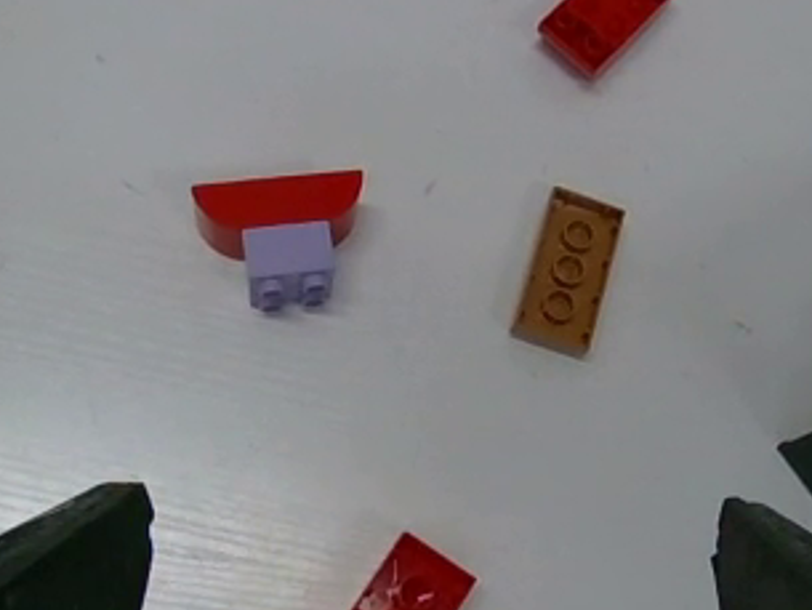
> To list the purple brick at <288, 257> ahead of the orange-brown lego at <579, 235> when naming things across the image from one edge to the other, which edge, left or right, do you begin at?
left
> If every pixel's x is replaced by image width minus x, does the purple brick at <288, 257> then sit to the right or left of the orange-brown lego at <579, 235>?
right
